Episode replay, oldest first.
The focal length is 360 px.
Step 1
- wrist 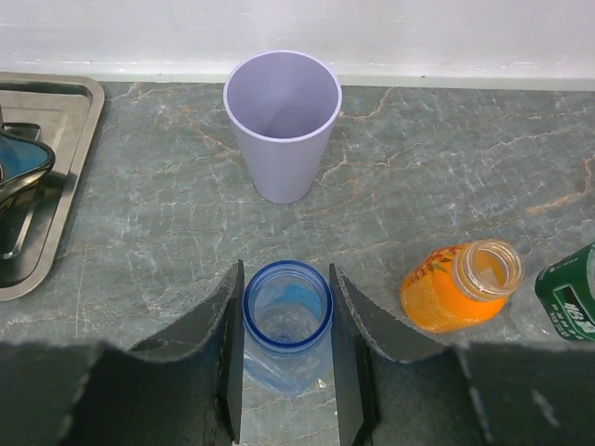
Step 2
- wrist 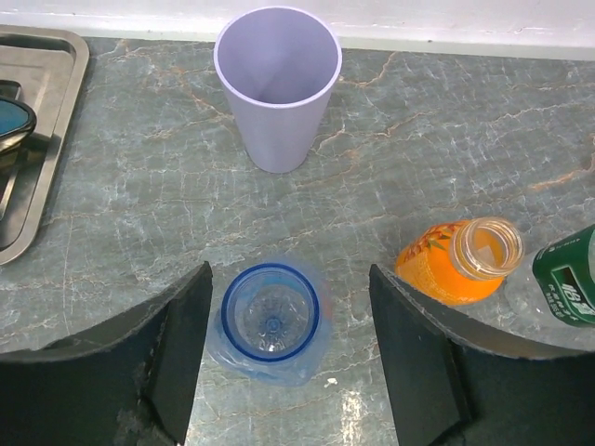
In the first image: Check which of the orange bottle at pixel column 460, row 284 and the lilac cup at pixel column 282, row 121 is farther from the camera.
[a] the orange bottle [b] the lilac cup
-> [b] the lilac cup
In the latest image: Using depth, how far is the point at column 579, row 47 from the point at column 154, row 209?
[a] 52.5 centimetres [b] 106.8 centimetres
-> [a] 52.5 centimetres
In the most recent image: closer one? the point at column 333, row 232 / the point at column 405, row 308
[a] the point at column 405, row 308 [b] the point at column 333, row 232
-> [a] the point at column 405, row 308
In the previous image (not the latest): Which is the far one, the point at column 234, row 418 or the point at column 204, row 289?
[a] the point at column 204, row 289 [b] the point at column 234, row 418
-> [a] the point at column 204, row 289
